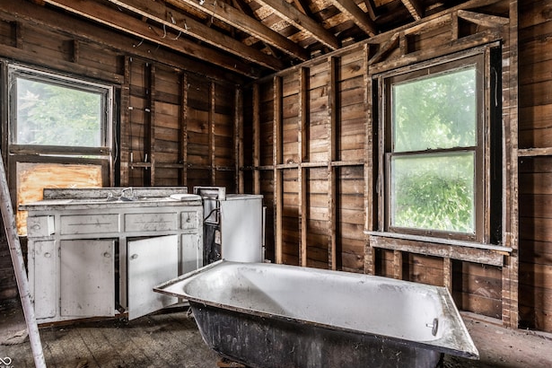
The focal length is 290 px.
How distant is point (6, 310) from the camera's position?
2.36 meters

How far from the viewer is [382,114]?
2.70 meters

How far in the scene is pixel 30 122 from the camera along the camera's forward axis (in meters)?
2.49

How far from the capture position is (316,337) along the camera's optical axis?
55.2 inches

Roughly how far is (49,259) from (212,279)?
3.78ft

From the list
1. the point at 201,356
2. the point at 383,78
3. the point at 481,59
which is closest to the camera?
the point at 201,356

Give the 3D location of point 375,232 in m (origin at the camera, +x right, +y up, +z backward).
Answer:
(0.92, -0.44, -2.72)

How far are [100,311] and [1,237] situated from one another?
111cm

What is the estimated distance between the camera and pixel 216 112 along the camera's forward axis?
12.3 feet

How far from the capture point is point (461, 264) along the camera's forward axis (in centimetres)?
238

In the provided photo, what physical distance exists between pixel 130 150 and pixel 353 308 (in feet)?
8.44

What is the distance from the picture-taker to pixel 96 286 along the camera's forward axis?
83.6 inches

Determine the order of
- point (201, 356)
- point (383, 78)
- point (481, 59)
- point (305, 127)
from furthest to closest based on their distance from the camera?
point (305, 127) → point (383, 78) → point (481, 59) → point (201, 356)

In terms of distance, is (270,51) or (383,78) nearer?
(383,78)

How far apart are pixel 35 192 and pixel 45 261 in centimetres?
82

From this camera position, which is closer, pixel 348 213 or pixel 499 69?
pixel 499 69

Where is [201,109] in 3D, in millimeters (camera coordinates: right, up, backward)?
(-912, 920, -3588)

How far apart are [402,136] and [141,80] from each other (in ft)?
8.86

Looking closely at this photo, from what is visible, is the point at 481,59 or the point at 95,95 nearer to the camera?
the point at 481,59

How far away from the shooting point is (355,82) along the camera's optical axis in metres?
2.94

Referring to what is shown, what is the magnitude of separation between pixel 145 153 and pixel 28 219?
131cm

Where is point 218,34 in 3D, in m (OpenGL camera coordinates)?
(-0.56, 1.45, -2.85)

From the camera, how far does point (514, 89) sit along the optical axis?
206 centimetres
